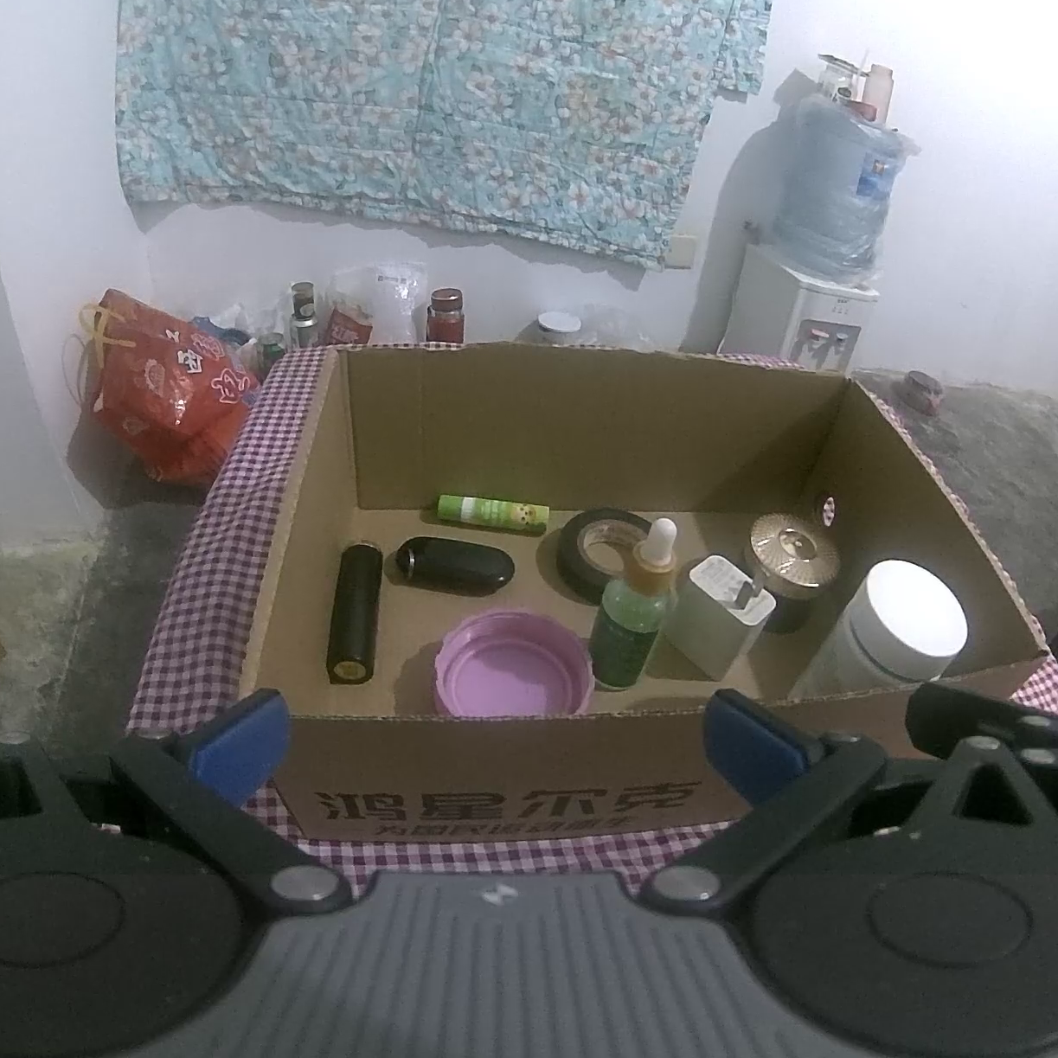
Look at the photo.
Estimate the real-world distance between the cardboard box located at column 714, row 444 and the black cylinder located at column 358, row 580.
239 millimeters
how wide would u say the dropper bottle is
34 millimeters
What is the depth value of the dropper bottle?
306 millimeters
Depth-wise, which is further back, the black cylinder located at column 358, row 580 or the purple-and-white checked cloth?
the black cylinder
Estimate, in the real 3D scene, the distance from the purple-and-white checked cloth located at column 189, row 678 to the dropper bottle located at column 637, row 600.
234 millimeters
